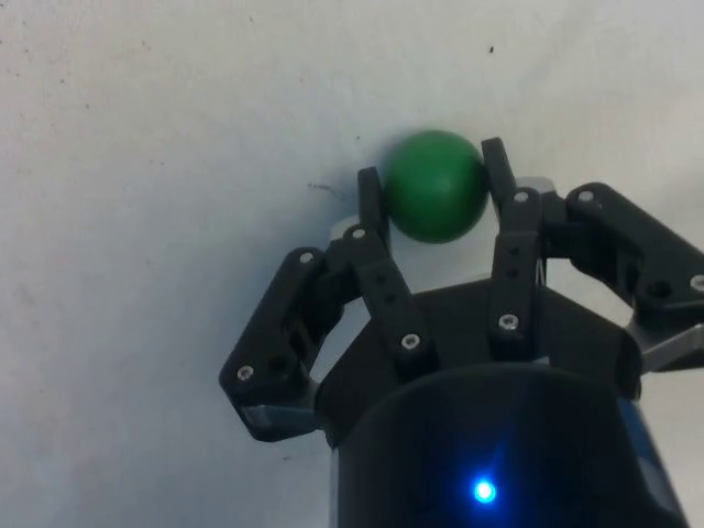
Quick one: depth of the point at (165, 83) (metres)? About 0.245 metres.
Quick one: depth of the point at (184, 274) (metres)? About 0.293 metres.
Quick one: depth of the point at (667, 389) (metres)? About 0.398 metres.
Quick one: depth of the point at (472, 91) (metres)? About 0.270 metres.
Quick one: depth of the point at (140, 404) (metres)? About 0.330 metres.
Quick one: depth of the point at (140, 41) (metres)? About 0.236 metres.
